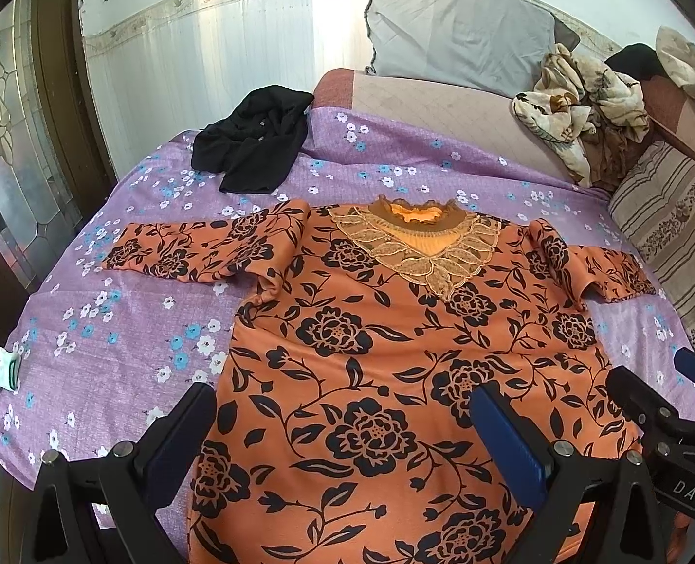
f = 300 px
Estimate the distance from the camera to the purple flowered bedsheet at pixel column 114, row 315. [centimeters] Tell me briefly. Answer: The depth is 32.5 centimeters.
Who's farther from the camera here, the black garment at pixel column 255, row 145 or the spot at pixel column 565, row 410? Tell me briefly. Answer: The black garment at pixel column 255, row 145, by depth.
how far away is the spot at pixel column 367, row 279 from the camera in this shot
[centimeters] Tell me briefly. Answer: Estimated at 38.0 centimeters.
